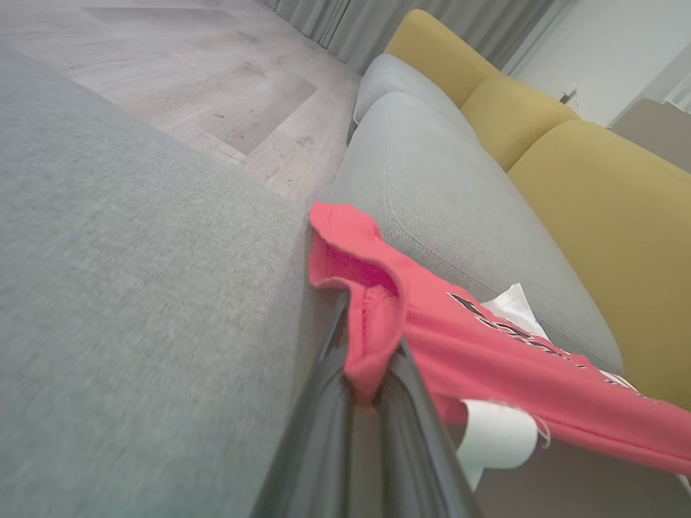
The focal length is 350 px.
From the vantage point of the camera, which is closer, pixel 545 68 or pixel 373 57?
pixel 545 68

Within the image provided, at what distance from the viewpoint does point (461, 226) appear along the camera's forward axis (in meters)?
0.525

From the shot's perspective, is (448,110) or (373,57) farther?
(373,57)

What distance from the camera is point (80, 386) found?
0.366 ft

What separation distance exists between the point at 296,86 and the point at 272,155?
871 mm

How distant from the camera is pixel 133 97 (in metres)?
0.955

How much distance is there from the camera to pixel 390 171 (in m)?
0.600

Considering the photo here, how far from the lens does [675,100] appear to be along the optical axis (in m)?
1.374

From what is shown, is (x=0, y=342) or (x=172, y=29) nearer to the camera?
(x=0, y=342)

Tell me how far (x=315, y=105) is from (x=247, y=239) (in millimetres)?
1748

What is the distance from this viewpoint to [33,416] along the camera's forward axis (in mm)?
100

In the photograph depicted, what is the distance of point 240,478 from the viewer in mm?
115

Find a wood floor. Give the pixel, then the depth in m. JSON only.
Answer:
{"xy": [188, 72], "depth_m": 1.246}

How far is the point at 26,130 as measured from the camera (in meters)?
0.187

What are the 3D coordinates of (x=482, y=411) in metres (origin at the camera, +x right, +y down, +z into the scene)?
(0.040, 0.045, 0.099)

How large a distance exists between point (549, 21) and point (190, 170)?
3.445 m

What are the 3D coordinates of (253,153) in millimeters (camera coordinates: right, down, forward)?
(-280, -320, 1093)

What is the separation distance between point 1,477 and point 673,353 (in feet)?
2.766
